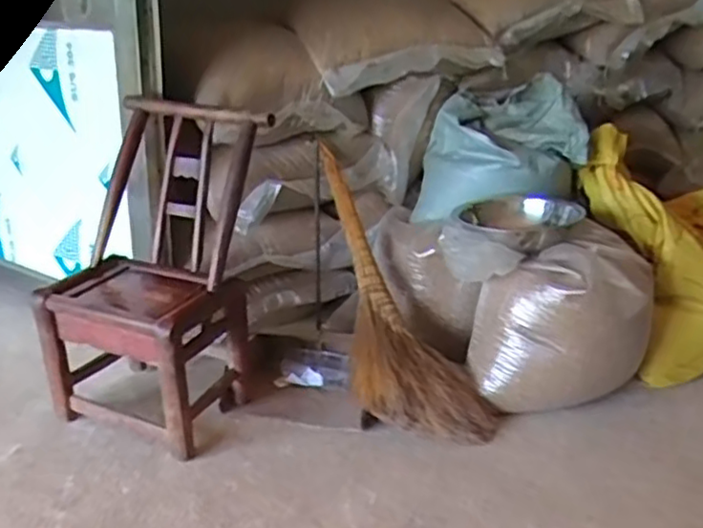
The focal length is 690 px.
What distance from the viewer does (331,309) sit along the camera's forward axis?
195.9 centimetres

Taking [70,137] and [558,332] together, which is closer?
[558,332]

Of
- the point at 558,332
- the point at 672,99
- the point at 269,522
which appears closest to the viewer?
the point at 269,522

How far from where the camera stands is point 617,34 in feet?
6.061

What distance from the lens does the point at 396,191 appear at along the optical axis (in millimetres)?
1857

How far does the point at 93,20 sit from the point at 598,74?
1.380 m

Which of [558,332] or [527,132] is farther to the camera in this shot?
[527,132]

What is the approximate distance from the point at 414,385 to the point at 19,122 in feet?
4.023

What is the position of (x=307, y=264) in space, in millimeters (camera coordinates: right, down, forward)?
(-113, 1, 1750)

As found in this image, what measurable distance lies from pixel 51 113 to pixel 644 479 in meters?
1.579

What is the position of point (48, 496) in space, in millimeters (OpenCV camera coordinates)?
(-558, 428, 1263)

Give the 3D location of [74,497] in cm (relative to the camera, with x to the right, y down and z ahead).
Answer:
(-50.8, 42.9, 126.0)

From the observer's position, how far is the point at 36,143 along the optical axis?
5.863 feet

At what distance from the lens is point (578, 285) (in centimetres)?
137.4

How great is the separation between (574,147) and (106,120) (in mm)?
1136

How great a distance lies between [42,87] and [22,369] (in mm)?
701

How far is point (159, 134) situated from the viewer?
1.492m

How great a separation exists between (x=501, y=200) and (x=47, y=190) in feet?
3.939

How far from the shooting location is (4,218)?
6.474 ft

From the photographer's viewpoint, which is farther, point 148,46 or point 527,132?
point 527,132

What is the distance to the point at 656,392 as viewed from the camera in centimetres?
161.7

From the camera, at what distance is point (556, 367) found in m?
1.446

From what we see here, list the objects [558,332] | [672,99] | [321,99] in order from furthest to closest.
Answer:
1. [672,99]
2. [321,99]
3. [558,332]
